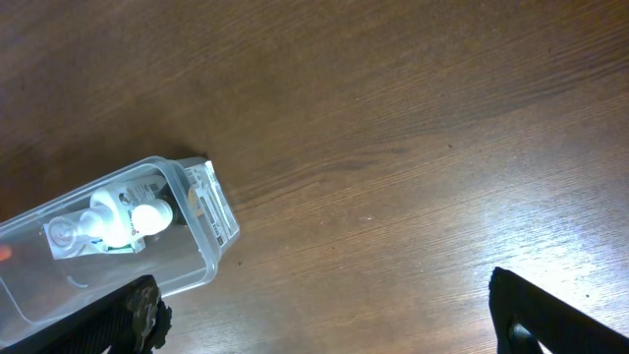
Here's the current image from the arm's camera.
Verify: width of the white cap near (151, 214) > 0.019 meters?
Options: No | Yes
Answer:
Yes
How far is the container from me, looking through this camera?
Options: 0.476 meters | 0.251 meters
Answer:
0.476 meters
